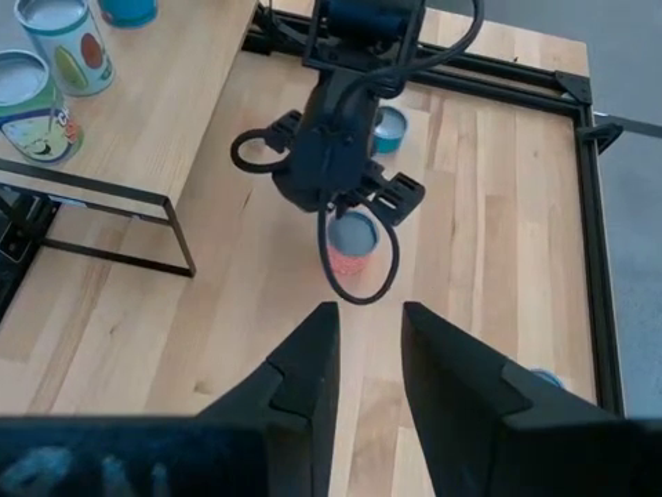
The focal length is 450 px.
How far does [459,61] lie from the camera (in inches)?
29.62

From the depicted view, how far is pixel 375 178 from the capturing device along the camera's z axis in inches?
17.69

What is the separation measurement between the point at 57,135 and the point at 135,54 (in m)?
0.154

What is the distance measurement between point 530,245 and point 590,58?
2029mm

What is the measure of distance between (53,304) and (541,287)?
24.53 inches

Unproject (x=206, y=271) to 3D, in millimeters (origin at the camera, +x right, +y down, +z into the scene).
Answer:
(-158, 29, 560)

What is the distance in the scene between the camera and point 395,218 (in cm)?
43.1

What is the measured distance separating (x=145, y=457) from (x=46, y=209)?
2.082 feet

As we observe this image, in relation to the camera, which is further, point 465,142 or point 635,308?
point 635,308

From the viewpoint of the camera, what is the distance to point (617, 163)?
1888 mm

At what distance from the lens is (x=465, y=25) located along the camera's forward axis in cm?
80.7

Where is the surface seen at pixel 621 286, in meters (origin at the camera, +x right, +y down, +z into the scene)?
(1.050, 0.137, 1.625)

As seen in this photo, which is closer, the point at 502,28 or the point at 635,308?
the point at 502,28

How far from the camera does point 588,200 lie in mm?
672

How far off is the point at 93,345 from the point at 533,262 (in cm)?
57.6

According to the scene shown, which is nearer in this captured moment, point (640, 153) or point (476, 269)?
point (476, 269)

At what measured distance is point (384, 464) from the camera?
494 millimetres

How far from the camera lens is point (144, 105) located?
0.474 m

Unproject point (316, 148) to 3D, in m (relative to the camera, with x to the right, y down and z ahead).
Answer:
(-0.012, -0.079, 0.352)

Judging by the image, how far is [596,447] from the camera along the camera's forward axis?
0.138ft

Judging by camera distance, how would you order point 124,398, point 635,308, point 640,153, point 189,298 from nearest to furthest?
1. point 124,398
2. point 189,298
3. point 635,308
4. point 640,153

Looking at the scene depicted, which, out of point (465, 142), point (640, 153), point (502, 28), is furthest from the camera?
point (640, 153)

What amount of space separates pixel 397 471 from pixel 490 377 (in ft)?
1.590
